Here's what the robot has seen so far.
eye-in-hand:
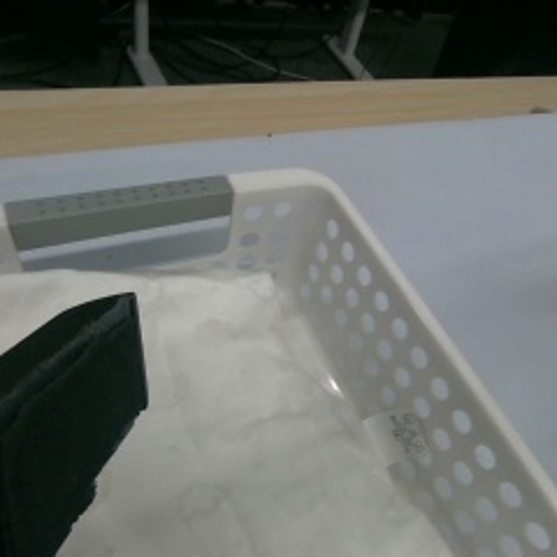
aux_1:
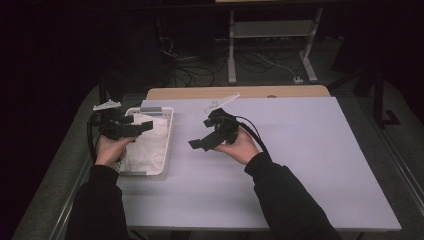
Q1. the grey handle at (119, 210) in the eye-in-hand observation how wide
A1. 0.7 inches

